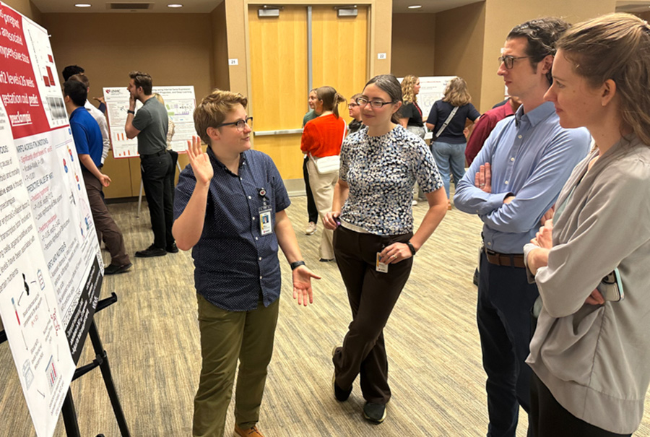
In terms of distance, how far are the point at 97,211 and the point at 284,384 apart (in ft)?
8.66

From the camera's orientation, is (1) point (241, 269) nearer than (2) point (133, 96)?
Yes

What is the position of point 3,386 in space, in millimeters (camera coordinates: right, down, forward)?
(-1784, 931, 2766)

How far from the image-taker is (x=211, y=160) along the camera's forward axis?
6.20 feet

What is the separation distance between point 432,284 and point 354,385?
1.64m

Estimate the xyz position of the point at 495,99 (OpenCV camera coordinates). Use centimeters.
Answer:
(297, -208, 866)

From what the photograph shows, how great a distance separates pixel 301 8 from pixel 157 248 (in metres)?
4.04

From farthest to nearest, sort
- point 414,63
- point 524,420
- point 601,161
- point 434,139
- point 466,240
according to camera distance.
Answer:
1. point 414,63
2. point 434,139
3. point 466,240
4. point 524,420
5. point 601,161

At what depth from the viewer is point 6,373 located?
2.90m

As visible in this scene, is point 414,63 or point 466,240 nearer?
point 466,240

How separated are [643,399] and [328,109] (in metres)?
3.97

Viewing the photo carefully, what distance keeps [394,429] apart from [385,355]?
0.34m

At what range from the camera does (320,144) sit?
467cm

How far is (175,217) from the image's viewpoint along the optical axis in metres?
1.80

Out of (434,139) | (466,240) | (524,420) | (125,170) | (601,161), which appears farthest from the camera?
(125,170)

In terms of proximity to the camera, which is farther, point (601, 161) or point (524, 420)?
point (524, 420)

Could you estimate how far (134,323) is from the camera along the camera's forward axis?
3537mm

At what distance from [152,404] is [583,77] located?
244 cm

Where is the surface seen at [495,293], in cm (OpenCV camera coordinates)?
(60, 26, 175)

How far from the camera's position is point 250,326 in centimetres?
204

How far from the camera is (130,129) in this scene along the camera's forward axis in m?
4.76

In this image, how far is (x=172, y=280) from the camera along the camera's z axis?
14.4 feet

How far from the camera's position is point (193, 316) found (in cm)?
365
